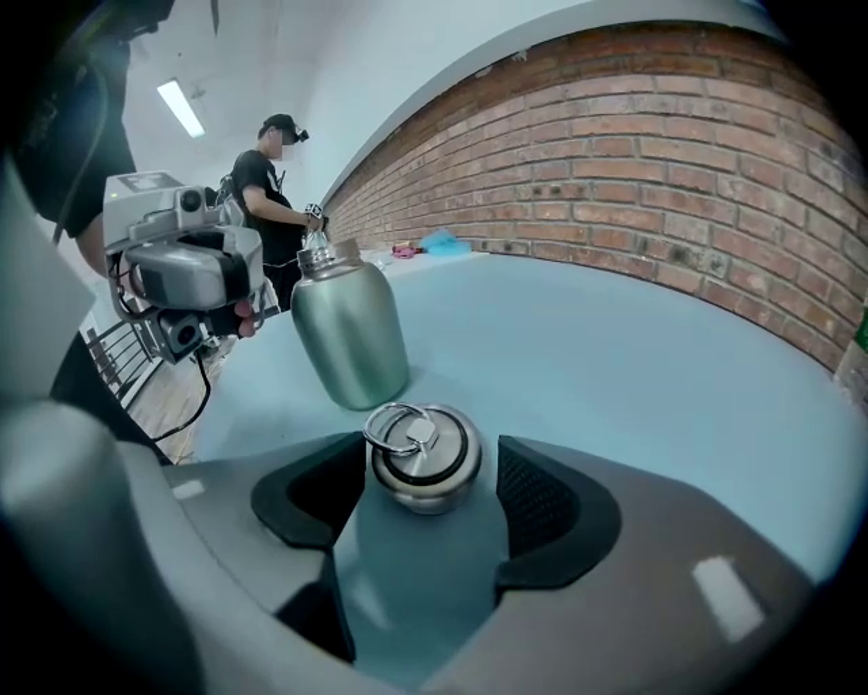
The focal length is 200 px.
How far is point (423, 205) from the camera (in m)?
0.878
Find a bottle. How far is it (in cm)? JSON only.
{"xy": [345, 315], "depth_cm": 12.4}
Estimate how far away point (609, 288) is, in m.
0.320
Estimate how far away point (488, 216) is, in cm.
63.4
